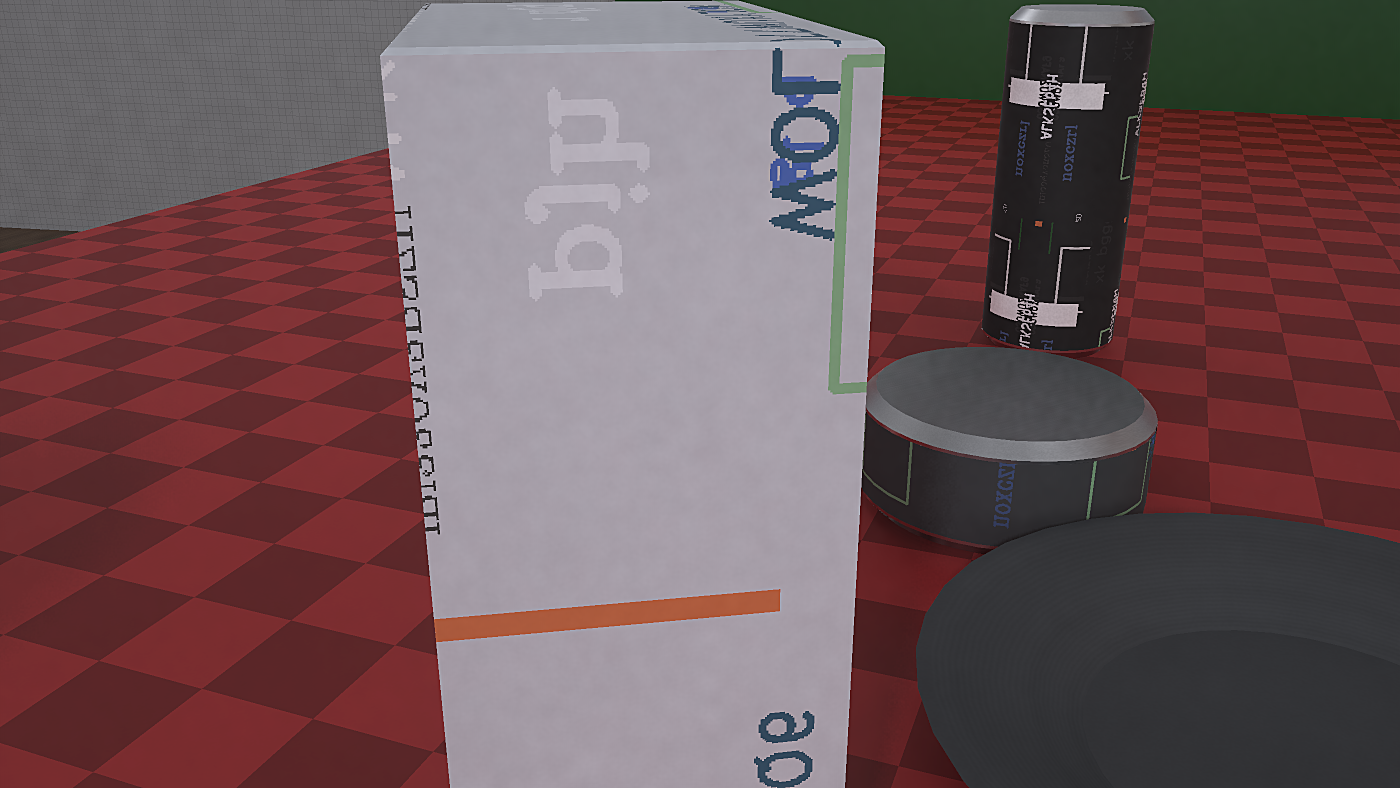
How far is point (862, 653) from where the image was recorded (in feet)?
0.934

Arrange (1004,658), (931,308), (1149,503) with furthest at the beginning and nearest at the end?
(931,308) > (1149,503) > (1004,658)

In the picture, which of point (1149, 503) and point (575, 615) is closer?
point (575, 615)

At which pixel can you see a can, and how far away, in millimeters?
(1003, 444), 316 millimeters

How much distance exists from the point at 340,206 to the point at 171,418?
349 mm

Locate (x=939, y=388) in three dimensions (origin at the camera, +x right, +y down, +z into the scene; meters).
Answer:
(0.071, -0.002, 0.352)

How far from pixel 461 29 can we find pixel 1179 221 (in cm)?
63.4

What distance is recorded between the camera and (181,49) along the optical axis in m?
2.978

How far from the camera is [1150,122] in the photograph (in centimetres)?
106.5

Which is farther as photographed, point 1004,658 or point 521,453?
point 1004,658

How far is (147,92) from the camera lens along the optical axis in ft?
9.972

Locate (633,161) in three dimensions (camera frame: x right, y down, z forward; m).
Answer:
(-0.008, -0.028, 0.143)

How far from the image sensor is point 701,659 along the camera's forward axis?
0.558 feet

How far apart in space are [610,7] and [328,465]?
0.228 metres

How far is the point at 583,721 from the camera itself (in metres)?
0.171

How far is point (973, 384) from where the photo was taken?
13.97 inches

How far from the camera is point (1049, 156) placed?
0.449 meters

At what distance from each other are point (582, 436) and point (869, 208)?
4.7 cm
